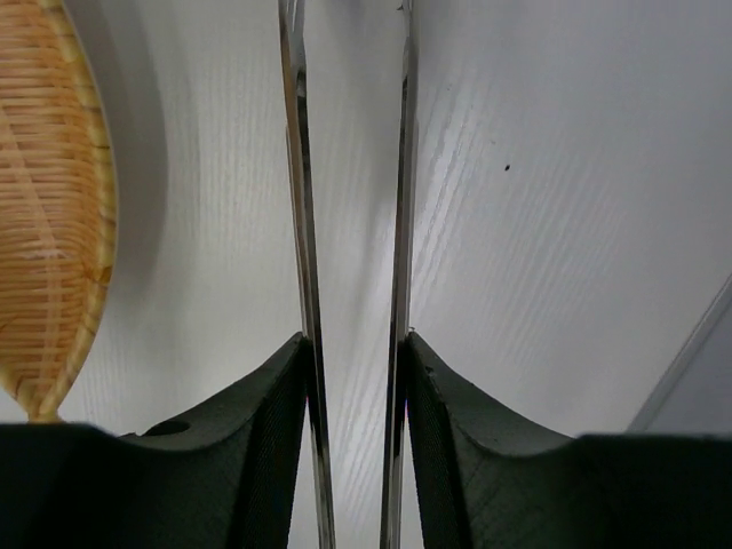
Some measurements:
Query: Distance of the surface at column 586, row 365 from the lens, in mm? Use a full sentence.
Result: Looking through the camera, the surface at column 586, row 365 is about 238 mm away.
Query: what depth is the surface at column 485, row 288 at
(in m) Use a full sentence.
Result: The camera sees the surface at column 485, row 288 at a depth of 0.216 m.
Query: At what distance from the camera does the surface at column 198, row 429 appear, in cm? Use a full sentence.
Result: The distance from the camera to the surface at column 198, row 429 is 7.4 cm.
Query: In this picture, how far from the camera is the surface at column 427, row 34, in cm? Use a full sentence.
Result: From where the picture was taken, the surface at column 427, row 34 is about 16.5 cm away.
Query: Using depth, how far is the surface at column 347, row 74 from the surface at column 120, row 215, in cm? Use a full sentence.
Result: The distance of the surface at column 347, row 74 from the surface at column 120, row 215 is about 12.0 cm.
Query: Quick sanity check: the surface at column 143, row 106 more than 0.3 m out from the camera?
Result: no
